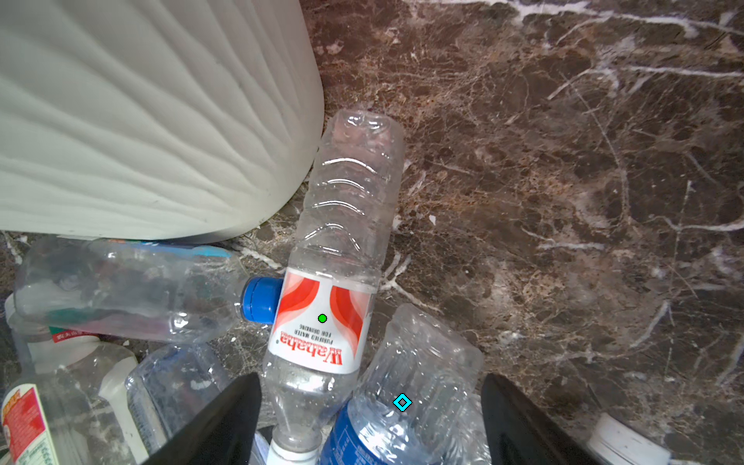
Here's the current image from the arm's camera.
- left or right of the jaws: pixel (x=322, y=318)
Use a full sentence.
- Relative to the gripper, pixel (x=322, y=318) is on the left.
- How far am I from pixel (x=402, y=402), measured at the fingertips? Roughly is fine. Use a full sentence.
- From the fingertips, the distance to pixel (x=402, y=402) comes to 7 cm.
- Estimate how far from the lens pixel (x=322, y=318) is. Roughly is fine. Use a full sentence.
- From where the picture was taken, pixel (x=322, y=318) is about 16 cm away.
